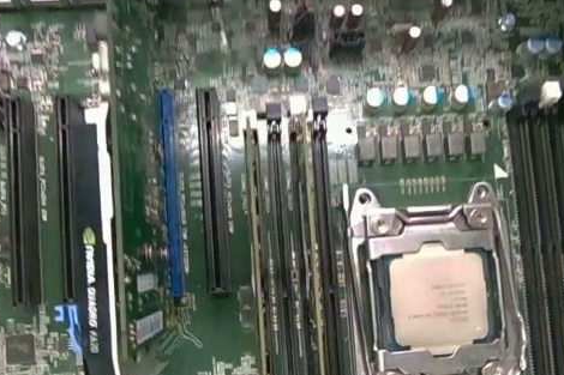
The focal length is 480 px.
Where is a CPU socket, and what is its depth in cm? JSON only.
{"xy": [438, 302], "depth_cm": 20.8}
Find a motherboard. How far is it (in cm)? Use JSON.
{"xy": [225, 77], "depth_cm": 21.7}
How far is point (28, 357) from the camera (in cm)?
20.1
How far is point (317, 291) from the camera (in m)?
0.210
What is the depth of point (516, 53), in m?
0.228
